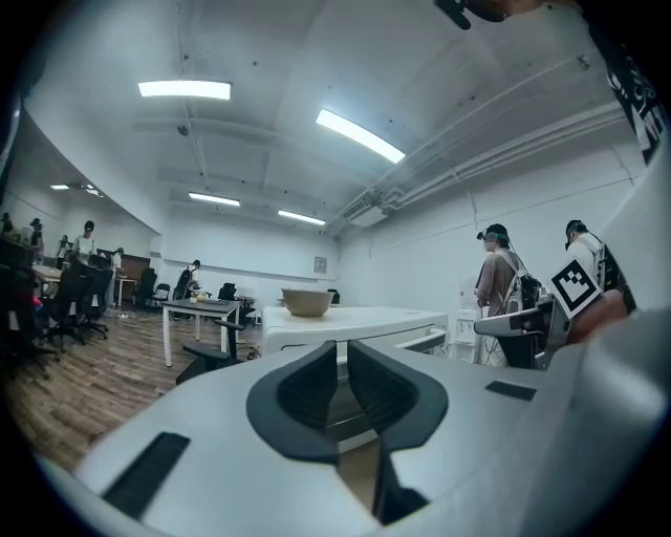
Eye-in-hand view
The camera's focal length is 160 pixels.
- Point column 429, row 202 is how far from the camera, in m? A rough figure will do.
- 2.8 meters
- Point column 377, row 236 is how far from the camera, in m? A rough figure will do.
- 3.9 meters
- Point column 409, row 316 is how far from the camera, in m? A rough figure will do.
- 0.3 meters
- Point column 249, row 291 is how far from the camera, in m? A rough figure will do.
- 3.8 meters
